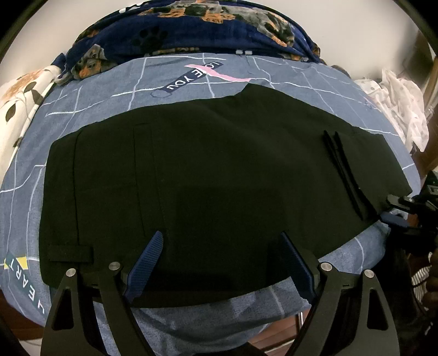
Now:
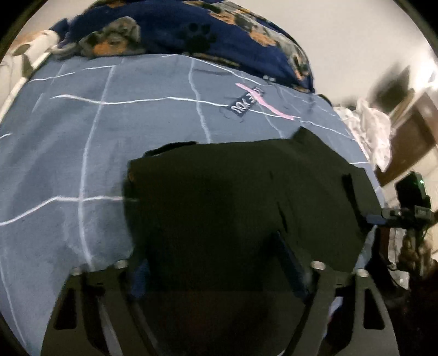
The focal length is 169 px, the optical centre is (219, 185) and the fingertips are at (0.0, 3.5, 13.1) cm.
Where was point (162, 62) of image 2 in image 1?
[117, 70]
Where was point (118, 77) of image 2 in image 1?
[85, 92]
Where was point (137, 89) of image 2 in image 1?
[95, 96]
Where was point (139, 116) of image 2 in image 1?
[87, 115]
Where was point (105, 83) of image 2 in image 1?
[76, 99]
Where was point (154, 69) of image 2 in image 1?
[111, 78]
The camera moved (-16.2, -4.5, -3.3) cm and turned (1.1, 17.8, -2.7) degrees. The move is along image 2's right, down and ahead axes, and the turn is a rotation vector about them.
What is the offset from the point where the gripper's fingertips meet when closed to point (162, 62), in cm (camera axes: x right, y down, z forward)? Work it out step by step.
In image 1: (117, 70)
Lens distortion: too large to triangulate
Estimated depth ≈ 19.7 cm
Right of the camera ≈ -8.8 cm
Down from the camera ≈ -18.9 cm
From the fingertips = (right, down, depth) - fingertips = (-8.8, -18.9, 19.7) - (0.0, 3.5, 13.1) = (-8.8, -22.4, 6.6) cm
Between the fingers? no
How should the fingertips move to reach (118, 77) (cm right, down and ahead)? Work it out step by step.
In image 1: (85, 92)
Lens distortion: too large to triangulate
Estimated depth ≈ 15.4 cm
Right of the camera ≈ -13.0 cm
Down from the camera ≈ -13.9 cm
From the fingertips = (right, down, depth) - fingertips = (-13.0, -13.9, 15.4) - (0.0, 3.5, 13.1) = (-13.0, -17.4, 2.3) cm
Between the fingers? no
